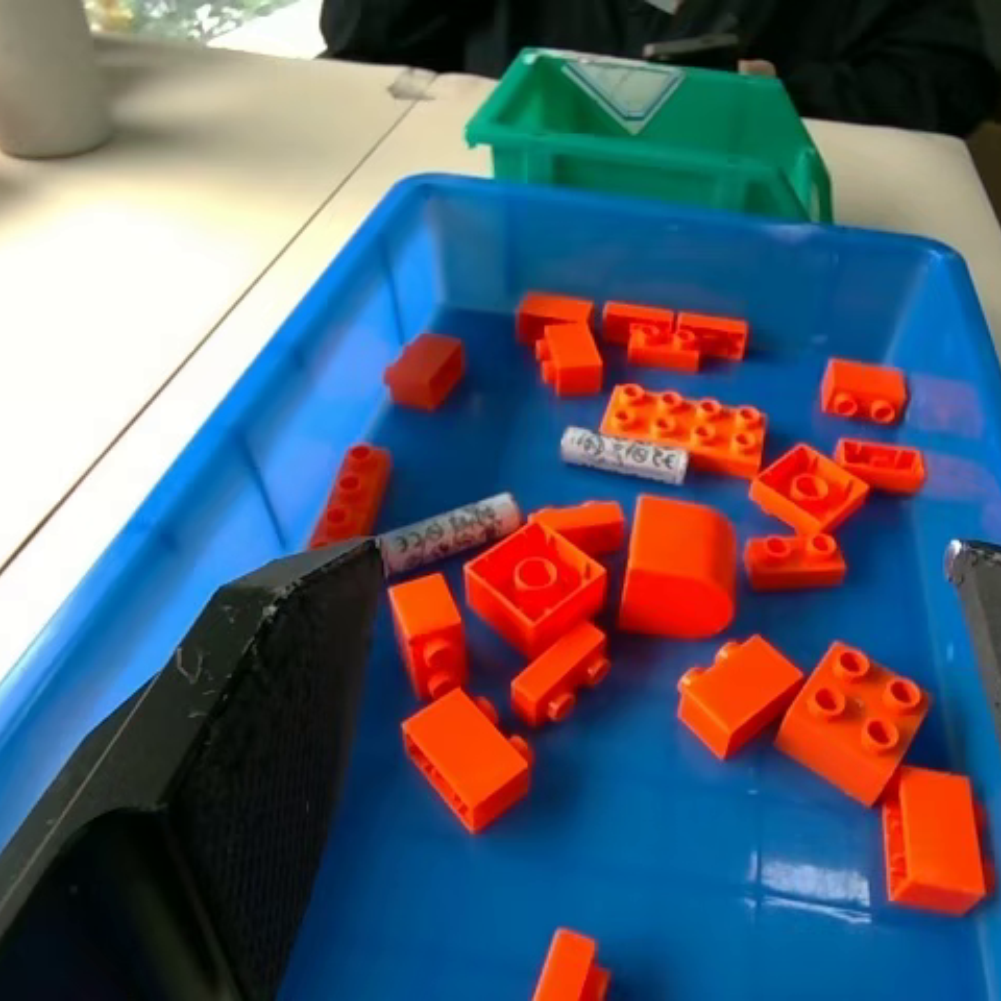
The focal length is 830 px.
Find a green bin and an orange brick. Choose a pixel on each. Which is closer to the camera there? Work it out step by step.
Green bin: at (670, 113), depth ≈ 42.6 cm
Orange brick: at (851, 724), depth ≈ 20.8 cm
Depths: 20.8 < 42.6
Closer: orange brick
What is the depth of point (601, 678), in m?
0.228
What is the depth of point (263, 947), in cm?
6.5
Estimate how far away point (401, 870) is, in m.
0.191
